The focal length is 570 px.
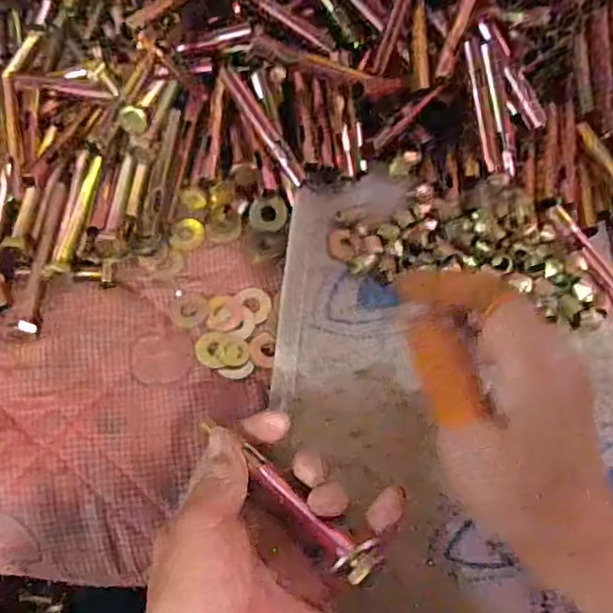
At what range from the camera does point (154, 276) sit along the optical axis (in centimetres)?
35.5

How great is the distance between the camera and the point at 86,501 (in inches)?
11.03

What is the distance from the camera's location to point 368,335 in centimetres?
33.6

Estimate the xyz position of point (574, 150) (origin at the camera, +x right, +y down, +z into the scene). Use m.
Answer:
(0.171, -0.098, 0.409)

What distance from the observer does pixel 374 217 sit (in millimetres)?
379

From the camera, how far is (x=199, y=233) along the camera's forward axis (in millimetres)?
375

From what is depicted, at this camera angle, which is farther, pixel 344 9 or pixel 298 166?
pixel 344 9

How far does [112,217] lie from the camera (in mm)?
352

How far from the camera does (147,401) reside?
1.006 feet

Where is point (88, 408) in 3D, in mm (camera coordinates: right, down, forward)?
(-121, 57, 301)

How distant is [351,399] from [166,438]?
0.103 metres

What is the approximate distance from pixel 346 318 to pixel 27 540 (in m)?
0.214

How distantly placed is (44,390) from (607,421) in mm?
309

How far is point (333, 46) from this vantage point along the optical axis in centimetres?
40.3

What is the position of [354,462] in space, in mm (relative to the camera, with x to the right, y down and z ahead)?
(24, 83, 297)

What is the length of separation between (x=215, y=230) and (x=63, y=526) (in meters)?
0.204

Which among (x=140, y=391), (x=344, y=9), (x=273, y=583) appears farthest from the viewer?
(x=344, y=9)

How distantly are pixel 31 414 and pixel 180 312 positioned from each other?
10.3cm

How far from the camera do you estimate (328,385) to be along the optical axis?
317mm

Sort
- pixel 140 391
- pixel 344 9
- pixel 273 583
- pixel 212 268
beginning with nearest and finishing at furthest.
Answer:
pixel 273 583
pixel 140 391
pixel 212 268
pixel 344 9

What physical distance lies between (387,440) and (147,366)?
140 millimetres

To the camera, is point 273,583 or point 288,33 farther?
point 288,33

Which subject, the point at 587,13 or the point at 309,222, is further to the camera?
the point at 587,13
